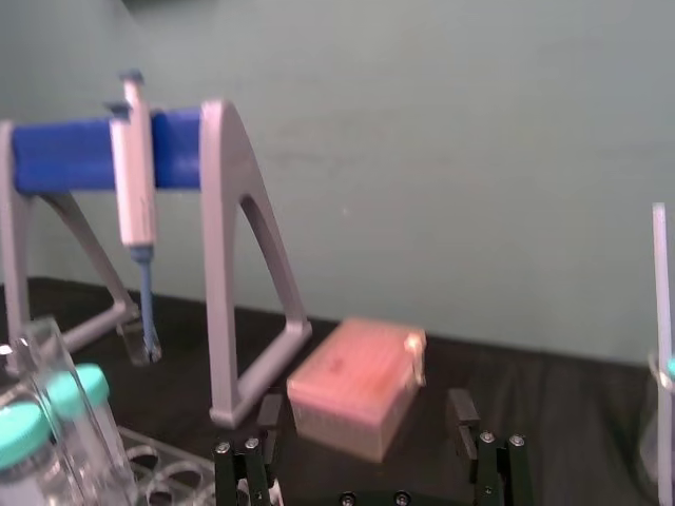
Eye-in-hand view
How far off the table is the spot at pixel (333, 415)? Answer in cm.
3.6 cm
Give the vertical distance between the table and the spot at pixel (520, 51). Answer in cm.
30.0 cm
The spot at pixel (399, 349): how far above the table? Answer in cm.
5.2 cm
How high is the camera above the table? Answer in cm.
26.9 cm
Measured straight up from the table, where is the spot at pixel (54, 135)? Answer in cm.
25.9 cm
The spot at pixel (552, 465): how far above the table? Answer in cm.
0.0 cm
